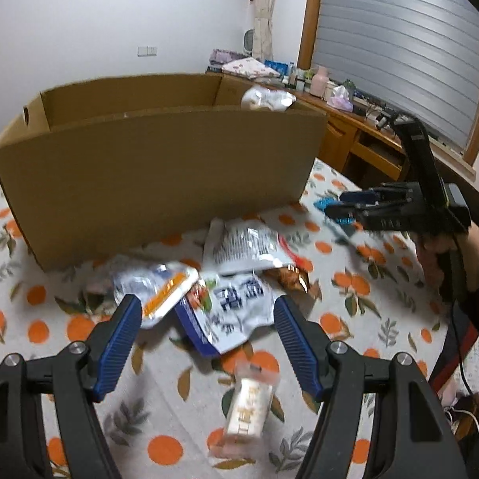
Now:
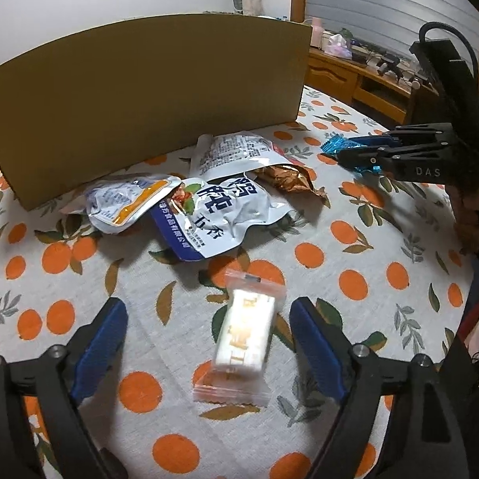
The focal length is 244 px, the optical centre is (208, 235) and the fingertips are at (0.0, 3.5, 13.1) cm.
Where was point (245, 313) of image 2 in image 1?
[250, 398]
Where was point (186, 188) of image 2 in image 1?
[203, 284]
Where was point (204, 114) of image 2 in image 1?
[220, 200]
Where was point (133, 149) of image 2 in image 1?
[151, 230]
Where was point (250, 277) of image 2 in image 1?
[253, 367]
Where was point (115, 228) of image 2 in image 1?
[144, 323]
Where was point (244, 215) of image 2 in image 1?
[252, 314]
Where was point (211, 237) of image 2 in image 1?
[224, 332]
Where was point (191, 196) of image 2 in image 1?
[208, 293]
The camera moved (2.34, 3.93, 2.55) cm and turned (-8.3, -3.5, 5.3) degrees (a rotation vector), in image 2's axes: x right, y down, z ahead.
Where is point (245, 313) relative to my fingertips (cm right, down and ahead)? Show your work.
Same point in image 1: (250, 398)
Lens distortion: too large to triangulate
Depth by eye: about 10.0 cm
Right of the camera: about 1.6 cm
Down from the camera: about 3.4 cm
Offset = (right, down, depth) - fingertips = (1.6, 3.4, 10.0) - (0.0, 3.5, 13.1) = (1.6, -0.1, -3.1) cm
Between the fingers? maybe
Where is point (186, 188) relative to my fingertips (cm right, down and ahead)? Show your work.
Same point in image 1: (203, 284)
Lens distortion: small
Corrected for the turn = (203, 284) rotated by (8.3, 3.5, -5.3) degrees = (221, 248)
Disparity in y = 248 - 188 = 60 px
Pixels from centre = 248 - 235 = 13 px
Depth = (focal length * move down - pixels from centre * move ahead) / disparity = (244 * 3.93 - 13 * 2.55) / 60 = (958.92 - 33.15) / 60 = 925.77 / 60 = 15.4 cm
Right of the camera = (x - centre x) * depth / focal length = (186 - 208) * 15.4 / 244 = -1.4 cm
Down from the camera = (y - centre y) * depth / focal length = (188 - 235) * 15.4 / 244 = -3.0 cm
Offset = (right, down, depth) - fingertips = (-1.4, -3.0, 15.4) - (0.0, 3.5, 13.1) = (-1.4, -6.5, 2.3) cm
Between the fingers? no
